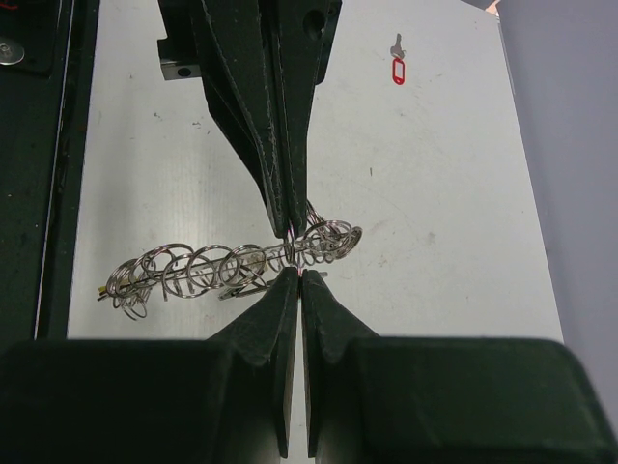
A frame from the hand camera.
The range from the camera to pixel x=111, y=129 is 392 millimetres.
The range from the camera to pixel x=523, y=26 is 726 millimetres.
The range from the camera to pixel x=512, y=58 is 745 millimetres.
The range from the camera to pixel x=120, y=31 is 423 millimetres.
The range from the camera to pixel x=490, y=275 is 571 millimetres.
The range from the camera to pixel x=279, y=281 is 126 millimetres.
